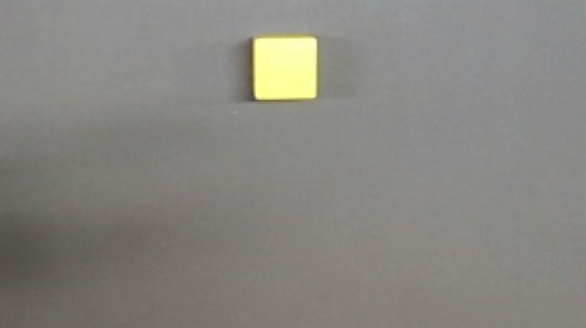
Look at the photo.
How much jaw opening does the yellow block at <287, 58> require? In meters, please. 0.052 meters.
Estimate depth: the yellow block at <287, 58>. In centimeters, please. 63.0 centimeters.
